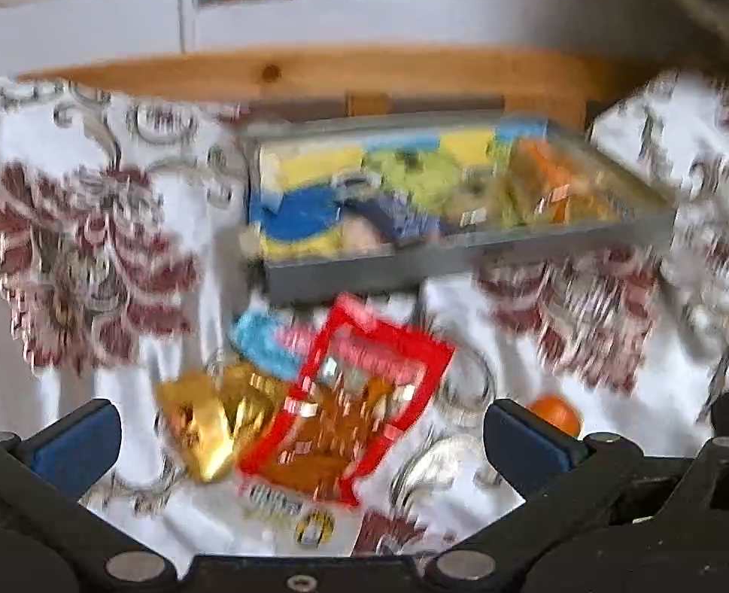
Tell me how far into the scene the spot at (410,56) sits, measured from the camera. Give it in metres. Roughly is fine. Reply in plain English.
The distance from the camera to the spot at (410,56) is 0.59 m.
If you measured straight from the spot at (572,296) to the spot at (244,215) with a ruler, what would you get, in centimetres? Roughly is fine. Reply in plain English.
The straight-line distance between the spot at (572,296) and the spot at (244,215) is 26 cm.
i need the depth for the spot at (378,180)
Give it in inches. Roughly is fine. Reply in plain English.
Seen from the camera, the spot at (378,180) lies at a depth of 21 in.
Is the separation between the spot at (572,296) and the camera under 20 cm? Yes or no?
no
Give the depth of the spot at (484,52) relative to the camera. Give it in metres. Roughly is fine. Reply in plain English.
The spot at (484,52) is at a depth of 0.60 m.
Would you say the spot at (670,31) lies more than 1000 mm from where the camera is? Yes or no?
no
